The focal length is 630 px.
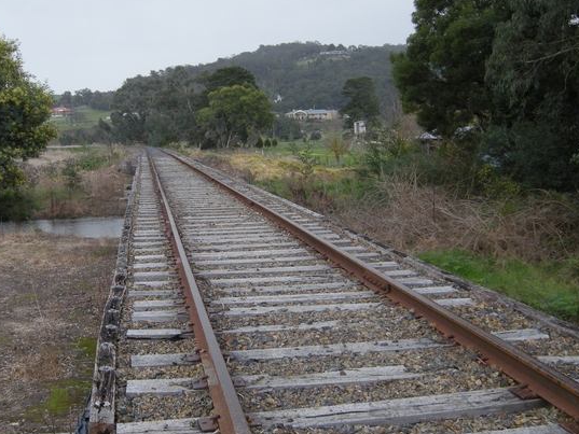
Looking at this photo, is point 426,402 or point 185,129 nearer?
point 426,402

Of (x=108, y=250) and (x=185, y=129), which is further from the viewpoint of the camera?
(x=185, y=129)

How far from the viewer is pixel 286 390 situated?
3965 millimetres

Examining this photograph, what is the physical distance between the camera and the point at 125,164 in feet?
116

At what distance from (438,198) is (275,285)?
6.37m

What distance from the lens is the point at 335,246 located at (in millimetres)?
8297

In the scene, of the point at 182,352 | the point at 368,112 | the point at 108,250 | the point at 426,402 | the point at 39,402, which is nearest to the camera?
the point at 426,402

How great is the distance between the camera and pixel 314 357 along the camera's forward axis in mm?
4523

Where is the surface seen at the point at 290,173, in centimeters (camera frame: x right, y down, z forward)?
(2, -152, 2221)

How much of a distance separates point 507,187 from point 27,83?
15525mm

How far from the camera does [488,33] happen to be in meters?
16.6

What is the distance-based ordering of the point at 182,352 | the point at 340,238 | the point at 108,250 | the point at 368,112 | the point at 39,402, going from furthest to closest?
the point at 368,112 > the point at 108,250 > the point at 340,238 > the point at 39,402 > the point at 182,352

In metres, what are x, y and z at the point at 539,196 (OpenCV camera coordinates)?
(4.79, -0.39, 12.39)

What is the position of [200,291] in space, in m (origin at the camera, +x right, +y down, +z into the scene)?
(-0.90, 0.75, 6.25)

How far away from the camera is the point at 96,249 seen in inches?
584

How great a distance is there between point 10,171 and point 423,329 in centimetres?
1813

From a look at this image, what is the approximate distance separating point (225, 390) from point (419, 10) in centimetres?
1805

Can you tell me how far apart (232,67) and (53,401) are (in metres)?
66.8

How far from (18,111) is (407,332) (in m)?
18.1

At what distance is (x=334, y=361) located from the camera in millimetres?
4434

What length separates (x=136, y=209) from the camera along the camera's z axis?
42.4 ft

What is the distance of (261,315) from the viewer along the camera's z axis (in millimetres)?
5499

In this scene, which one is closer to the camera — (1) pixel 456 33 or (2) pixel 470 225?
(2) pixel 470 225
